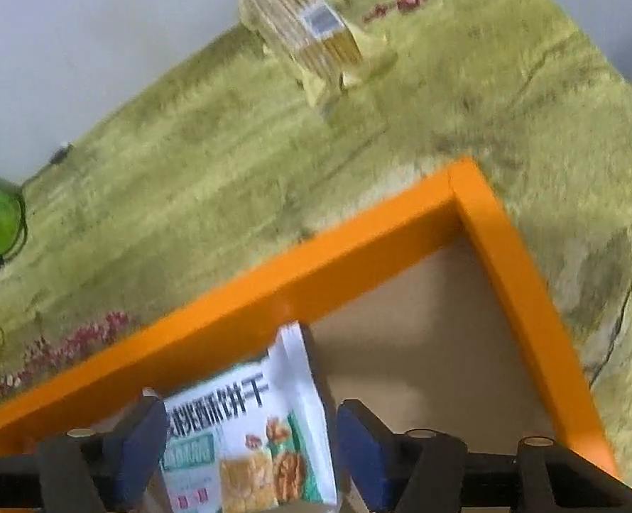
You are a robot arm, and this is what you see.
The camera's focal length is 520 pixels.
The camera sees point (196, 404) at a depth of 27cm.
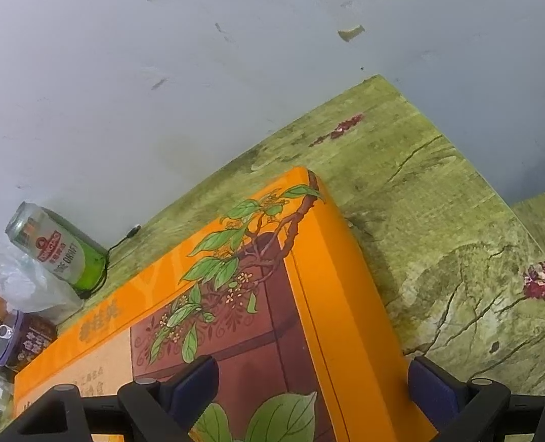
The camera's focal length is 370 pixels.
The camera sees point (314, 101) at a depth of 46cm.
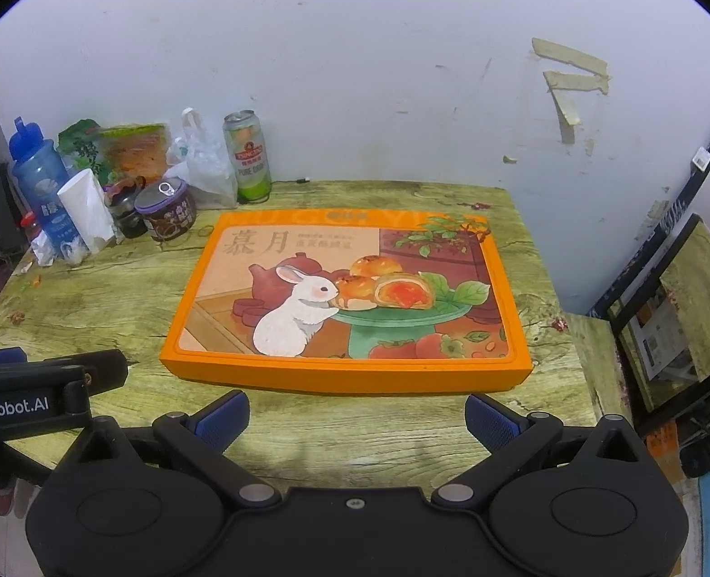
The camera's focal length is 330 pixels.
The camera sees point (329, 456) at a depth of 30cm.
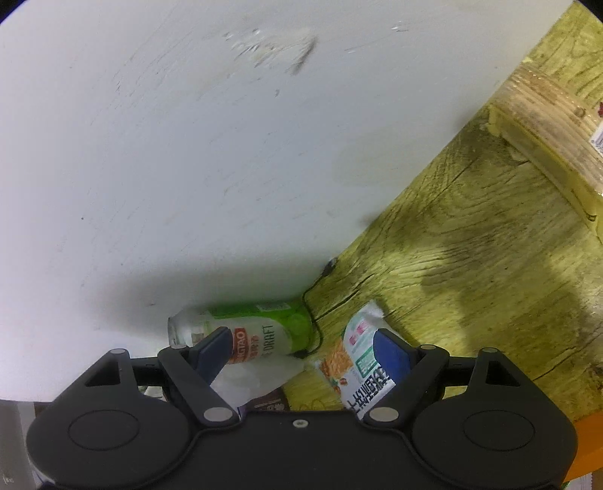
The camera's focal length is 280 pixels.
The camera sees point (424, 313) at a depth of 22cm.
